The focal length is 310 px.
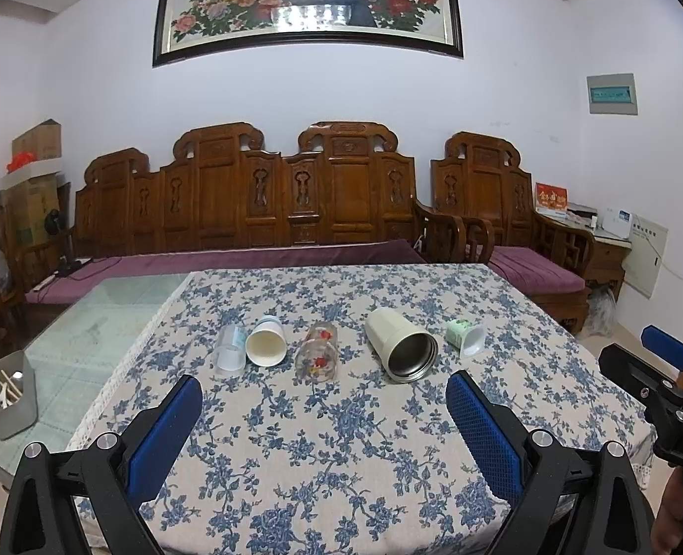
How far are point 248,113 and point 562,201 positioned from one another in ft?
6.544

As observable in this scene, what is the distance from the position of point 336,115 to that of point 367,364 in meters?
1.396

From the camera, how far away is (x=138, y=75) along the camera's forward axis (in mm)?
1226

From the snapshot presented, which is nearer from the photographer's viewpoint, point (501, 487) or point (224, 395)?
point (501, 487)

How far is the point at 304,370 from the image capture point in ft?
1.609

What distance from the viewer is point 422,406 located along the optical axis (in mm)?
416

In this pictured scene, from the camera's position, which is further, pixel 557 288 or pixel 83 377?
pixel 557 288

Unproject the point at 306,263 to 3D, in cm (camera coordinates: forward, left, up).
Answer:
(129.8, 14.8, 5.8)

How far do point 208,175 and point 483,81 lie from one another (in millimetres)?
1705

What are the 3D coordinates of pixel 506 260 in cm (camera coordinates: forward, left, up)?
(129.6, -78.7, 8.5)

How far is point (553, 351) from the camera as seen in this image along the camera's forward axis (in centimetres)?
52.2

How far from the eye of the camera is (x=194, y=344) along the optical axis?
53.9 cm

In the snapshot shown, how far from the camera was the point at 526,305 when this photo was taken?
0.713 metres

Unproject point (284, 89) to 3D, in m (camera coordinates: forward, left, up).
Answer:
(1.390, 0.292, 1.009)

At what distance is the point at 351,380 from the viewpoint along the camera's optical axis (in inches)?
18.70

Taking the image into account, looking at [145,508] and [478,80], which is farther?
[478,80]

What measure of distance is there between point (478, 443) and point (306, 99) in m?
1.687

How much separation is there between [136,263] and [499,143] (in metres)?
2.148

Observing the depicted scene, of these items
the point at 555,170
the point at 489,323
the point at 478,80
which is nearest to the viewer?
the point at 489,323

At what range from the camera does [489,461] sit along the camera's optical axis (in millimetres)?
74

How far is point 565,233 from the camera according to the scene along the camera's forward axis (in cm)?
132.0

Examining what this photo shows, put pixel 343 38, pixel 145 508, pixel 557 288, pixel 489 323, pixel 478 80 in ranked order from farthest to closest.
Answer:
pixel 478 80
pixel 343 38
pixel 557 288
pixel 489 323
pixel 145 508

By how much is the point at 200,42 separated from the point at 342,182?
3.961 feet
